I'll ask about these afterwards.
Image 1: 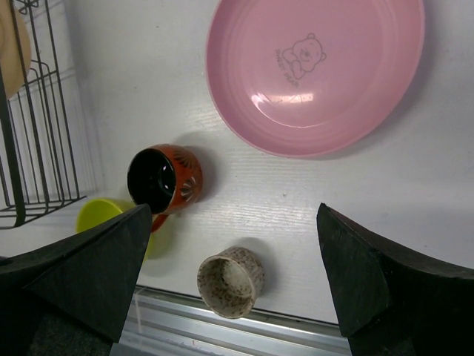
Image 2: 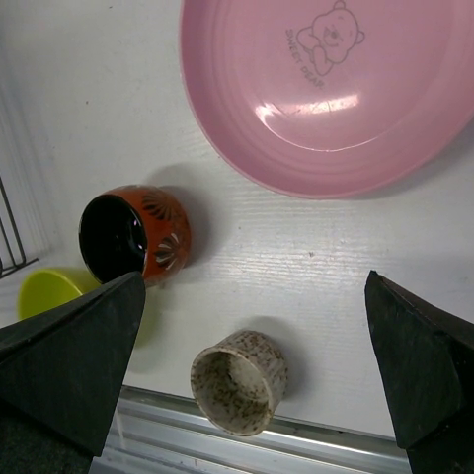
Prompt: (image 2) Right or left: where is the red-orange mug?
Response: left

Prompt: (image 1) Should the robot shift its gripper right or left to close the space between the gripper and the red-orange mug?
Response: left

